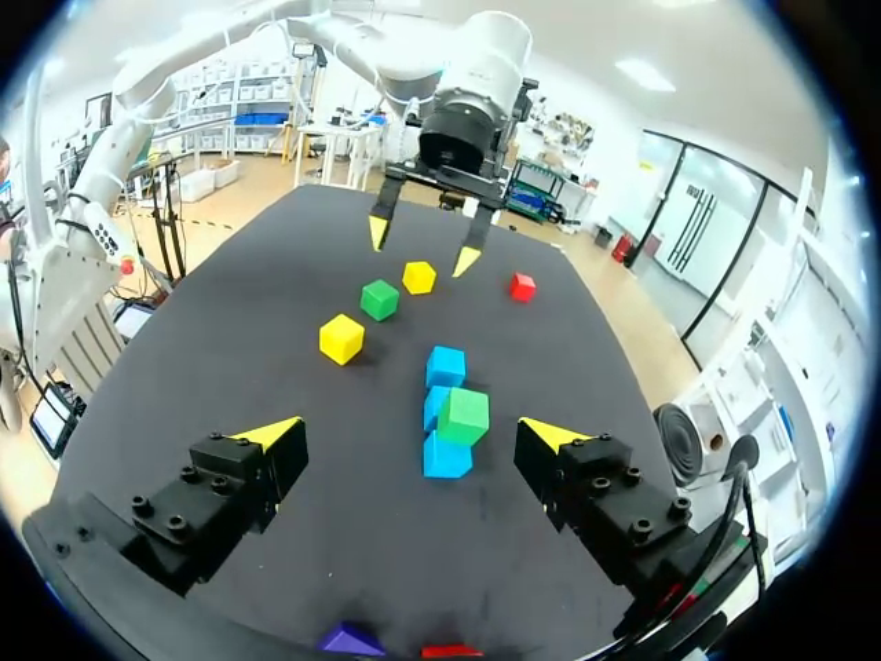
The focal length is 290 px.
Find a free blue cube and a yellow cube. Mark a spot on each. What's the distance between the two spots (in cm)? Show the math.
Free blue cube: pixel (445, 371), depth: about 25.7 cm
Yellow cube: pixel (340, 336), depth: about 25.4 cm
Difference in the image plane: about 9.8 cm
Depth difference = 25.7 - 25.4 = 0.3 cm
Straight-line distance = sqrt(difference in the image plane^2 + depth difference^2) = sqrt(9.8^2 + 0.3^2) = 9.8 cm
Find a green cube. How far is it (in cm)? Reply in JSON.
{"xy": [463, 420], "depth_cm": 18.6}
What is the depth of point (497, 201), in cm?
28.6
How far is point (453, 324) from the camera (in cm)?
35.6
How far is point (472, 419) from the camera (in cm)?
18.9
